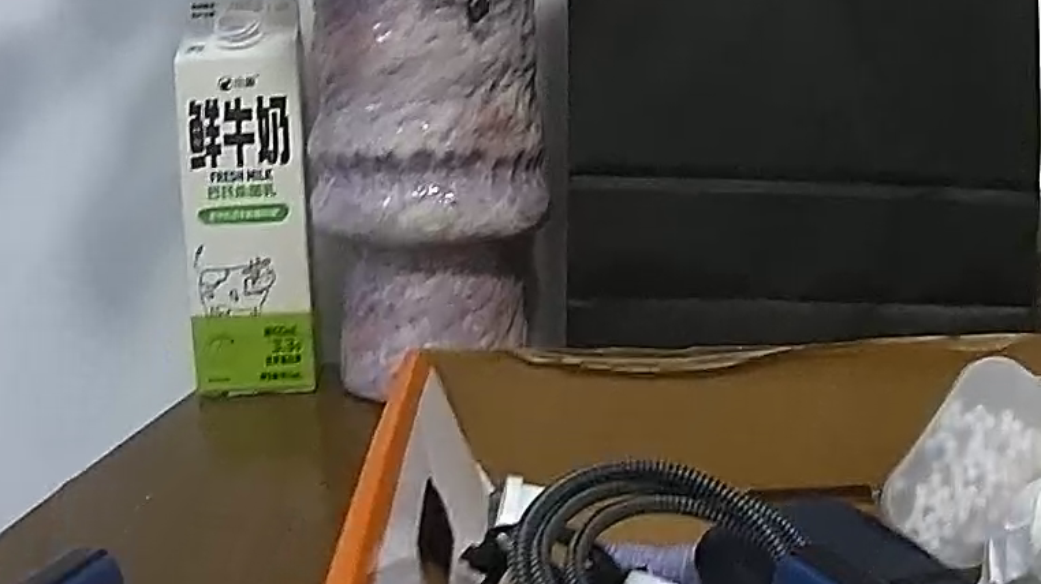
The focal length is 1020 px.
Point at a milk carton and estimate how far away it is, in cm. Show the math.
Pixel: (241, 113)
Endpoints: (234, 3), (255, 390)
Span in pixels = √((255 − 234)² + (390 − 3)²) = 388 px
Real span ≈ 23.0 cm
Depth = focal length × real span ÷ span in pixels = 1020 × 23.0 ÷ 388 = 60.5 cm
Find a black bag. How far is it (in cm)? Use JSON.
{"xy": [802, 3], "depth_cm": 48.7}
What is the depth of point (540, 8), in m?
0.601
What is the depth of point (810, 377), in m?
0.399
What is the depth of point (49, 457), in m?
0.759
